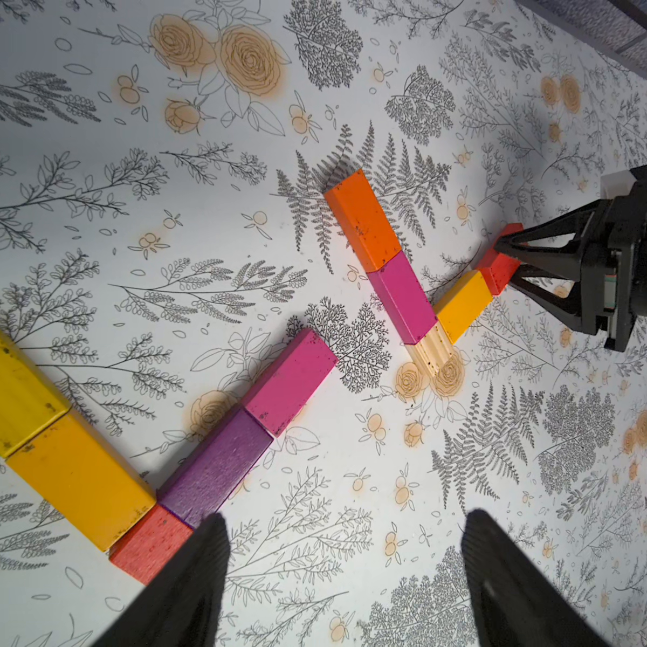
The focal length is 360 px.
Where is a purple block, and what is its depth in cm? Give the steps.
Pixel: (198, 488)
Edge pixels: (195, 449), (236, 486)
Apparent size = sqrt((236 - 195)^2 + (486 - 449)^2) = 55 px
Physical size ≈ 3.0 cm
Depth = focal length * physical size / apparent size = 360 * 3.0 / 55 = 19.6 cm
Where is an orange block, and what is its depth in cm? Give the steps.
Pixel: (352, 200)
Edge pixels: (344, 232), (383, 212)
Apparent size = sqrt((383 - 344)^2 + (232 - 212)^2) = 44 px
Physical size ≈ 3.1 cm
Depth = focal length * physical size / apparent size = 360 * 3.1 / 44 = 25.4 cm
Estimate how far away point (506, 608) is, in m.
0.072
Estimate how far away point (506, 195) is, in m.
0.346
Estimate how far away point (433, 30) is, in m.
0.301
